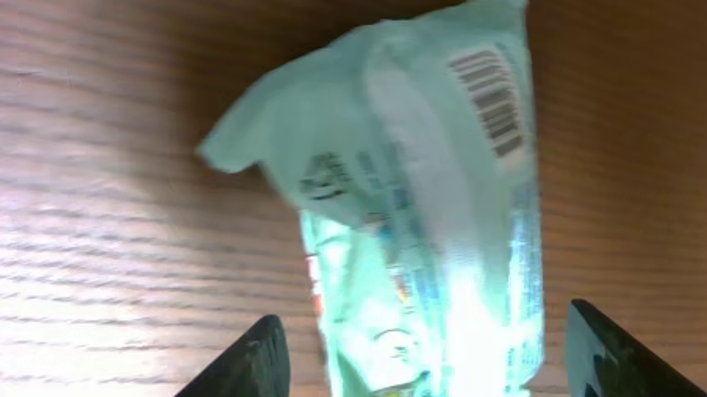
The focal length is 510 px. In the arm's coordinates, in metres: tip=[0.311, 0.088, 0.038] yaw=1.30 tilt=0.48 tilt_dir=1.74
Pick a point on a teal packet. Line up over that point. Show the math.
Teal packet: pixel (384, 128)
Going straight down, the gripper lands at: (389, 326)
Error right in the image ≈ -0.001 m
Error up in the image ≈ 0.041 m
Image right, in the arm's axes = (cos(yaw), sin(yaw)) = (cos(1.30), sin(1.30)) = (0.267, 0.964)
Image up, in the arm's axes = (-sin(yaw), cos(yaw)) = (-0.964, 0.267)
Move = error right · image right + error up · image up = -0.001 · (0.267, 0.964) + 0.041 · (-0.964, 0.267) = (-0.040, 0.010) m
Goal = tip + move = (0.311, 0.088) + (-0.040, 0.010) = (0.271, 0.098) m
Length of the move = √((-0.040)² + 0.010²) = 0.041 m
Lined up before moving (within 0.02 m)? 0.041 ≥ 0.02, so no
